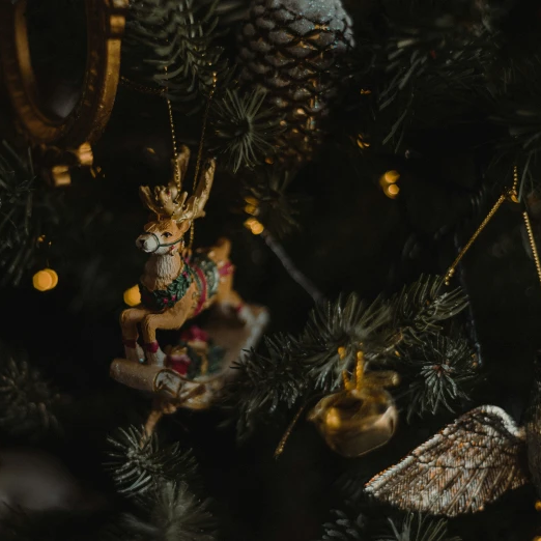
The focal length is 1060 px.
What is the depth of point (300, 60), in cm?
34.5
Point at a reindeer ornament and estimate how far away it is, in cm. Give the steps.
Position in the image: (183, 300)
Opposite edges: (183, 146), (183, 405)
Size in the image = 405 - 146 = 259 px
Physical size: about 9.0 cm
Distance = focal length * physical size / size in the image = 1060 * 9.0 / 259 = 36.8 cm
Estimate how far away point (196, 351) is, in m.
0.40
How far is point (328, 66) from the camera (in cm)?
34.7
